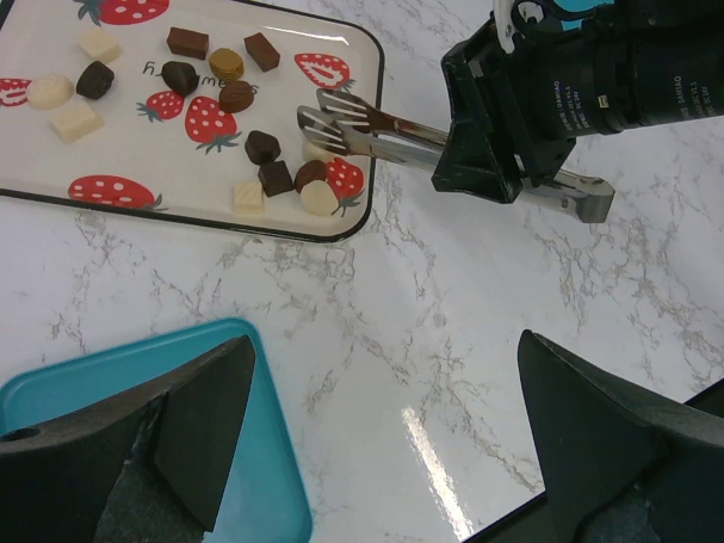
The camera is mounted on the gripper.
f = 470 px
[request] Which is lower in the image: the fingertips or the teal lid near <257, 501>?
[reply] the teal lid near <257, 501>
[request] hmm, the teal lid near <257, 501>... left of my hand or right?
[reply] left
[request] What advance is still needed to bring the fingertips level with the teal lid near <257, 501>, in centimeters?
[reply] approximately 1.6 centimeters
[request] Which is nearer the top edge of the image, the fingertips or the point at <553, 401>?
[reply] the fingertips
